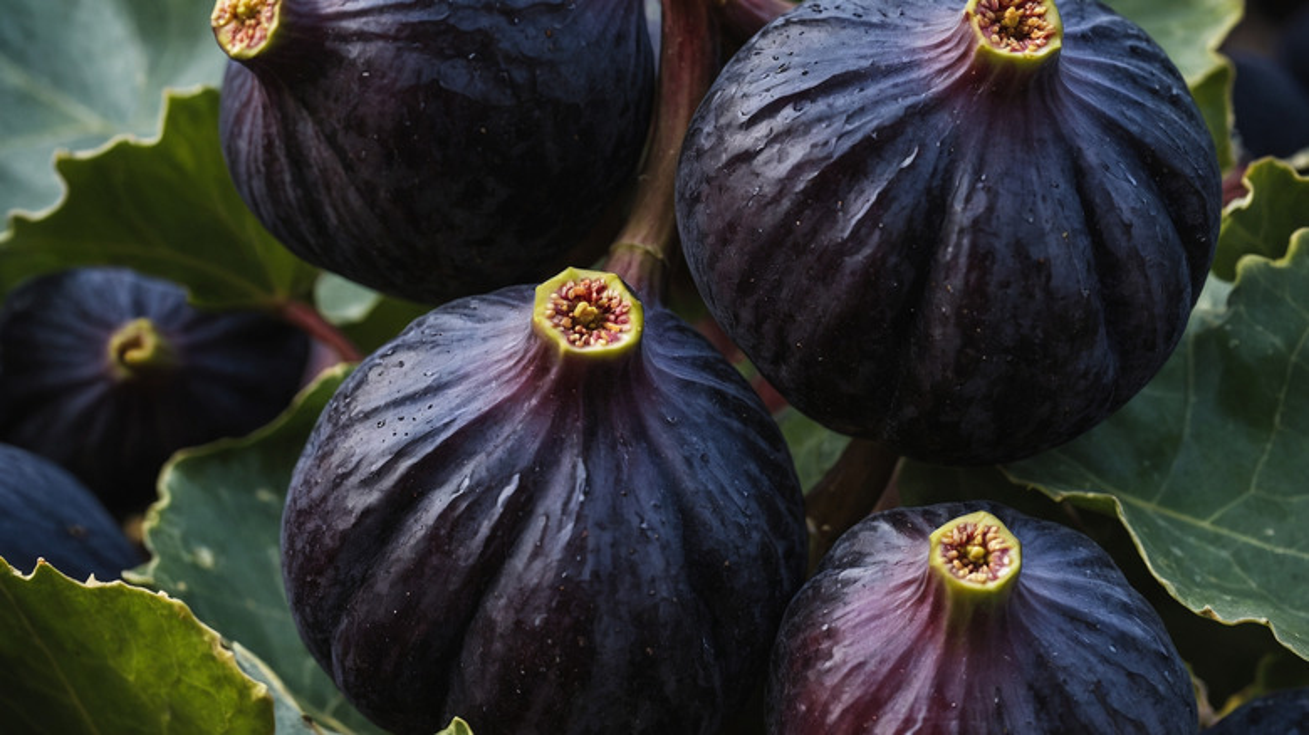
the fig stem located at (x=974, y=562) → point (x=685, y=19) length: 8.4 centimetres
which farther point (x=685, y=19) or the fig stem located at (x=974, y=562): point (x=685, y=19)
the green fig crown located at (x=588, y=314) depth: 24.7 centimetres
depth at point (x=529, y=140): 26.7 centimetres
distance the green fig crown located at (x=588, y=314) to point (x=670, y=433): 1.6 centimetres
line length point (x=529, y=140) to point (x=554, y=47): 1.1 centimetres
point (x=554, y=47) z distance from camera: 26.5 centimetres
